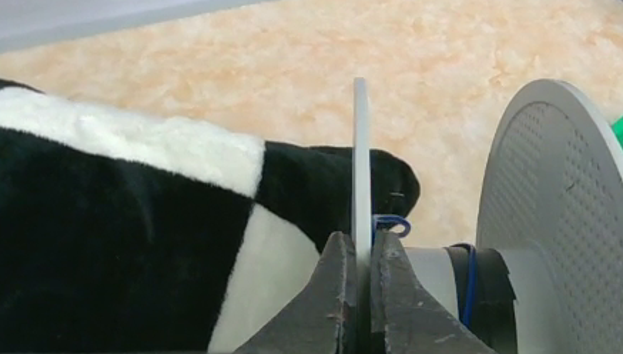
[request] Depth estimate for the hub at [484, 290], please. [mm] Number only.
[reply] 181
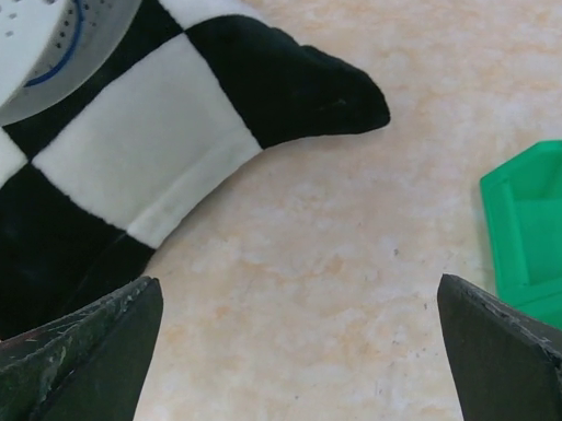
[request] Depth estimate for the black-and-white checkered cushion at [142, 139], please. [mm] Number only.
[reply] 395
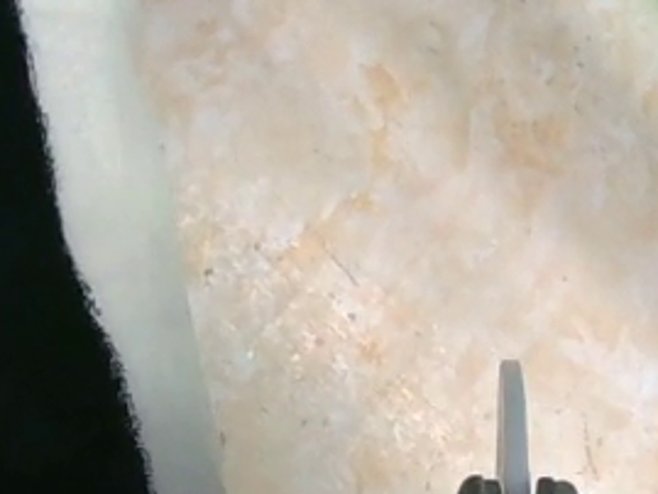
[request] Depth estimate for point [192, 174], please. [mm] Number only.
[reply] 429
